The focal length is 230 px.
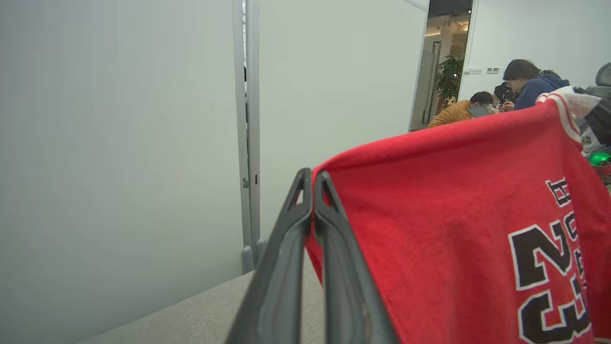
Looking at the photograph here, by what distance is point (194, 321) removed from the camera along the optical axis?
1.234 ft

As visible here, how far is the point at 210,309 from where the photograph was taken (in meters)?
0.40

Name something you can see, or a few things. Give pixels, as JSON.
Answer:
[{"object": "potted plant", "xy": [449, 76]}, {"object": "open doorway", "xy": [444, 53]}]
